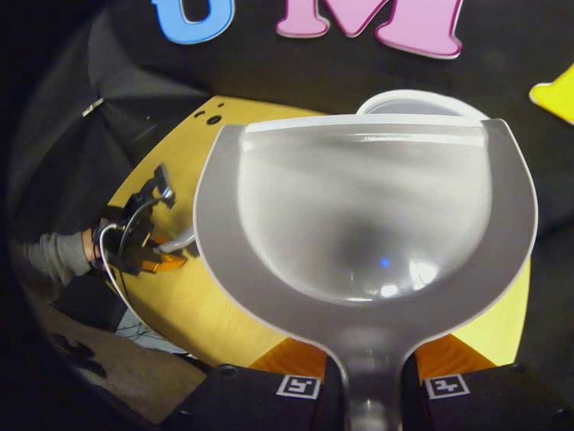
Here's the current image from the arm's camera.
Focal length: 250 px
pixel x=352, y=310 farther than pixel x=346, y=378 by: 0.055 m
viewer distance to pixel x=179, y=139: 0.662 m
sensor-to-grey dustpan seen at x=367, y=209 distance: 0.147 m
